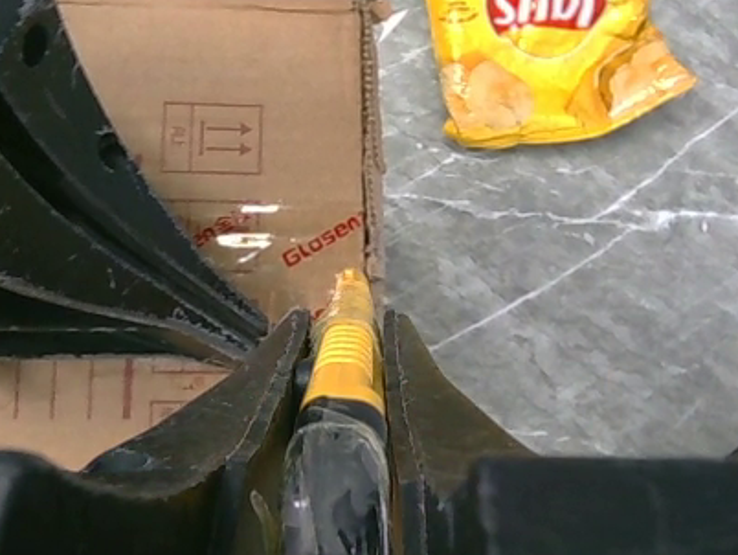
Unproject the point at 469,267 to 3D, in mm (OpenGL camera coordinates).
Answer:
(67, 7, -485)

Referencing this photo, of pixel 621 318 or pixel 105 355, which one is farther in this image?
pixel 621 318

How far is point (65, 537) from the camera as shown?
39 mm

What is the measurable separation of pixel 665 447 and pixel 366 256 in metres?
0.354

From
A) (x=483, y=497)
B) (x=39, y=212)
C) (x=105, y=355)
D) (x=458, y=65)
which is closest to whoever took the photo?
(x=483, y=497)

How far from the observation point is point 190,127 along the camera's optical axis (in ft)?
0.706

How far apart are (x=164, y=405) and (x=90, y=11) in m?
0.120

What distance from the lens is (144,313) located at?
0.169 meters

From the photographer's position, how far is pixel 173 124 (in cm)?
21.5

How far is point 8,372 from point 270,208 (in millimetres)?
88

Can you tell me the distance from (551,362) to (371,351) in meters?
0.389

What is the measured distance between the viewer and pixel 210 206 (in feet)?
0.701

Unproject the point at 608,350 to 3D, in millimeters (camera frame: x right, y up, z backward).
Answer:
(161, -48, -486)

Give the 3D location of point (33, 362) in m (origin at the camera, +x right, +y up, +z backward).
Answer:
(-0.096, -0.024, -0.208)

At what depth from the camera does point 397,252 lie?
48.3 cm

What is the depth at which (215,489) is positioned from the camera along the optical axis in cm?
6.3

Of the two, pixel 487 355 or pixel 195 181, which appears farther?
pixel 487 355

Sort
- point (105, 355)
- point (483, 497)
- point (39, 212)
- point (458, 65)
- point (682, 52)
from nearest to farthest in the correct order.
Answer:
point (483, 497) < point (39, 212) < point (105, 355) < point (458, 65) < point (682, 52)

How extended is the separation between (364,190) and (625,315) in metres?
0.325

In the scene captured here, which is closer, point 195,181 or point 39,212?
point 39,212

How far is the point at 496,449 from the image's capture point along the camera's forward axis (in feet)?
0.266

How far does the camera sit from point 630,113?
0.468 meters

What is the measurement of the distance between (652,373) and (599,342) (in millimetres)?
42
